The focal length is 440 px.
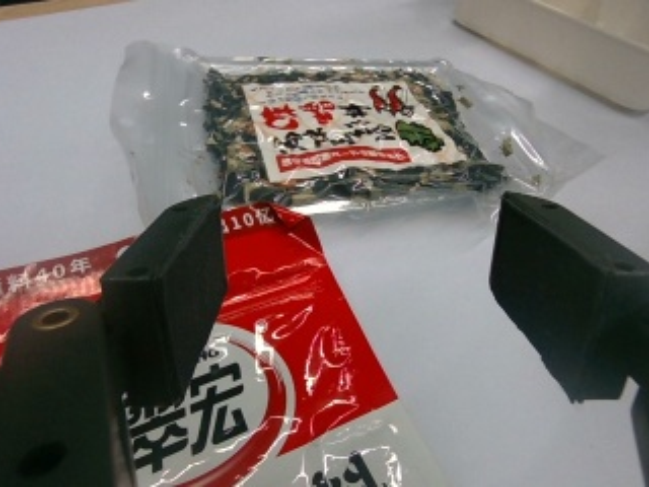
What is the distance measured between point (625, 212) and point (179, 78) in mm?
305

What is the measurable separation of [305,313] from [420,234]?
8.8 cm

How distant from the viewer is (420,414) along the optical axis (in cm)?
17.2

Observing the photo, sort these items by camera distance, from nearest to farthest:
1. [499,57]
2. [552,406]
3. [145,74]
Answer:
[552,406] < [145,74] < [499,57]

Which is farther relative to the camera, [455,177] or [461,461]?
[455,177]

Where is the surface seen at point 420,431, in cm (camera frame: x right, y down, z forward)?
(3.7, 7.2, 16.7)

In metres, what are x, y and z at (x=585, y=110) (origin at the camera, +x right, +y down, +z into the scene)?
(0.219, -0.112, 0.363)

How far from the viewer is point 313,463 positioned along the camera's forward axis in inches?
6.03

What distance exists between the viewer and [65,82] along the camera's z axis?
0.961ft

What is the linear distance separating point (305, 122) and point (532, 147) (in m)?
0.148

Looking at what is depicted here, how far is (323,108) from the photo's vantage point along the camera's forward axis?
0.283 metres

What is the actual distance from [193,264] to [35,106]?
0.255 metres

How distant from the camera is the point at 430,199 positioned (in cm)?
24.0

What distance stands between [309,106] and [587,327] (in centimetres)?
23.7

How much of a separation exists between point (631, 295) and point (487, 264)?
0.534 ft

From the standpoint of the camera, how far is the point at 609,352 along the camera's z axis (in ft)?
0.251

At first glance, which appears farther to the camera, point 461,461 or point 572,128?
point 572,128

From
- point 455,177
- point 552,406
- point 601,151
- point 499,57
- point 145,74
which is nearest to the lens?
point 552,406

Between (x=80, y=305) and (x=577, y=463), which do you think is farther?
(x=577, y=463)

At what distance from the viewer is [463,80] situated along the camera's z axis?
0.337m

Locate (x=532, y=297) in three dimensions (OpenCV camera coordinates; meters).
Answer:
(0.044, 0.011, 0.093)

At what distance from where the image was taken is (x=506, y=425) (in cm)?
17.4

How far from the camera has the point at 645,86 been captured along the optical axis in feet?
1.127
